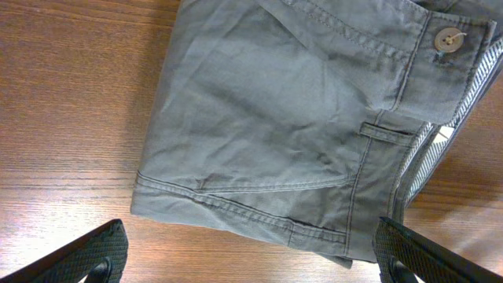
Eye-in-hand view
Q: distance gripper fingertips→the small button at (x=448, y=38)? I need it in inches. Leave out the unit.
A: 6.9
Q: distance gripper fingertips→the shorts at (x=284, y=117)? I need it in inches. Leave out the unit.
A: 5.6
